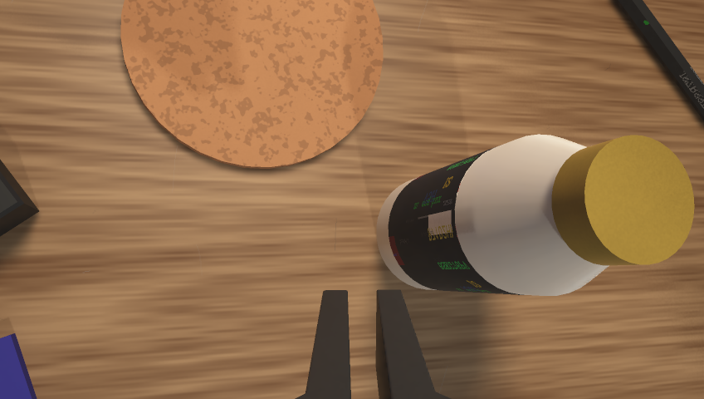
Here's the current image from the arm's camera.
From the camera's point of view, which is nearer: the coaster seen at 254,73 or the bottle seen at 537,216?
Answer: the bottle
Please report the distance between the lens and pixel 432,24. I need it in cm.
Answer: 27.9 centimetres
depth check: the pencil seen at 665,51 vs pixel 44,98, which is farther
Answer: the pencil seen at 665,51
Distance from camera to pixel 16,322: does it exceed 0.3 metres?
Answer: no
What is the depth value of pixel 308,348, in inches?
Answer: 9.8 inches
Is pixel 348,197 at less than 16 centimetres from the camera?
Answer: no
